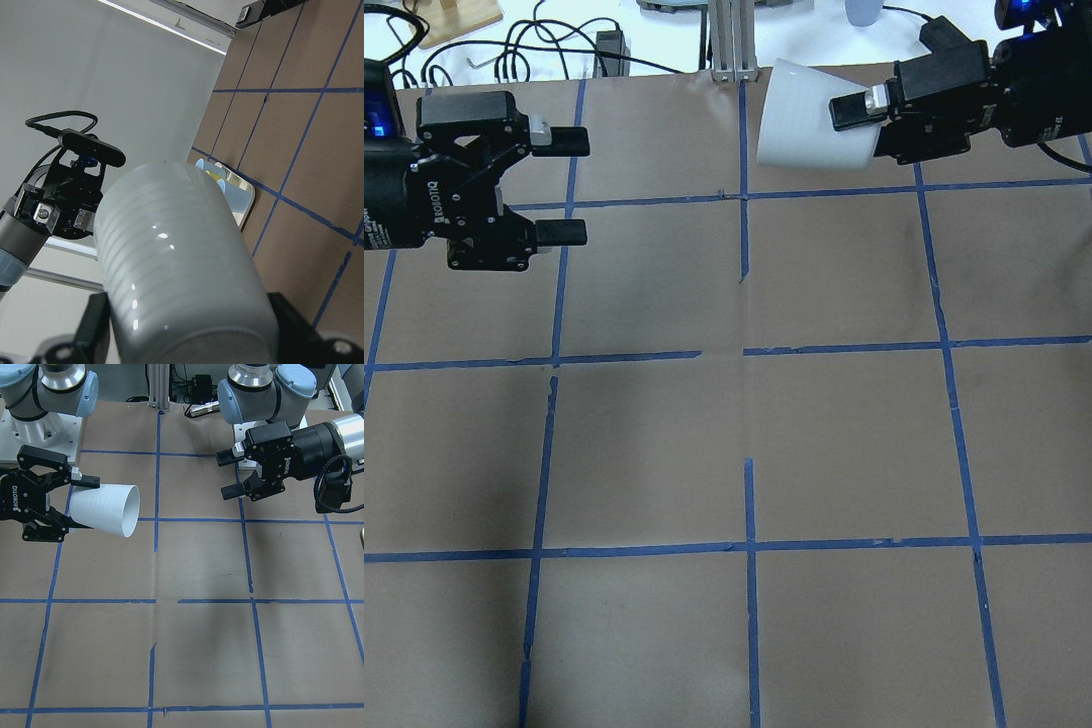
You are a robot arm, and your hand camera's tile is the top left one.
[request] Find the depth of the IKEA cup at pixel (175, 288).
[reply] around 0.126m
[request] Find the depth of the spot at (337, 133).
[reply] around 0.665m
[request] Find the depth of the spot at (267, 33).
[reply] around 1.099m
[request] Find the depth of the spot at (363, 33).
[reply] around 0.681m
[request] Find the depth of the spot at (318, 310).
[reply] around 0.581m
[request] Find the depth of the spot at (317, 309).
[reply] around 0.585m
